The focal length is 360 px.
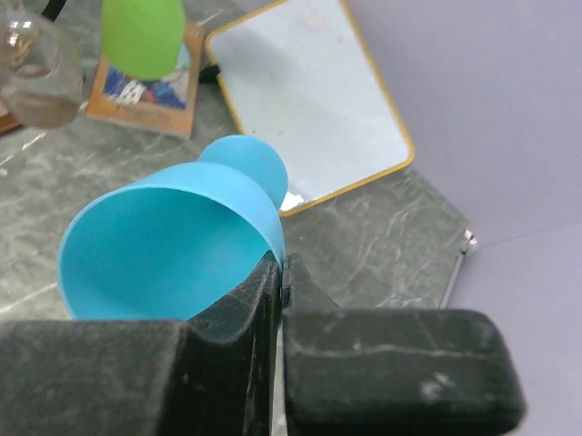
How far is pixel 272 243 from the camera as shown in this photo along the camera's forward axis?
0.134 meters

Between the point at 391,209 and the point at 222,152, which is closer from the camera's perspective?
the point at 222,152

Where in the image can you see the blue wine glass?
(173, 236)

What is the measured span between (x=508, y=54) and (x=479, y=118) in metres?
0.103

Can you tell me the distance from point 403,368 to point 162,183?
0.113 m

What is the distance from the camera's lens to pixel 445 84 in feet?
1.747

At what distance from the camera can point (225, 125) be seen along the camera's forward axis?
1.747 feet

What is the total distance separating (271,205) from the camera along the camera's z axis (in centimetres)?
16.4

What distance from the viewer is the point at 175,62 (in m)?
0.402

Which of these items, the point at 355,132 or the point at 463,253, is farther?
the point at 463,253

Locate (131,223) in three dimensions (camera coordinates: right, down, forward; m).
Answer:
(-0.075, 0.004, 0.161)

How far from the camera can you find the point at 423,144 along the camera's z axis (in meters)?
0.636

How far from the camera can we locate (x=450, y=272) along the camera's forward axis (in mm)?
639

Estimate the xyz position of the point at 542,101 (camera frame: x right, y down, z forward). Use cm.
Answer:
(32.5, -15.2, 47.0)

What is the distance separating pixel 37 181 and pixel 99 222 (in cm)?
34.5

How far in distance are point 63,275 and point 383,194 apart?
21.75 inches

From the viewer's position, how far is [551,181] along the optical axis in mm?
538

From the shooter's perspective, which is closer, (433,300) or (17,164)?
(17,164)
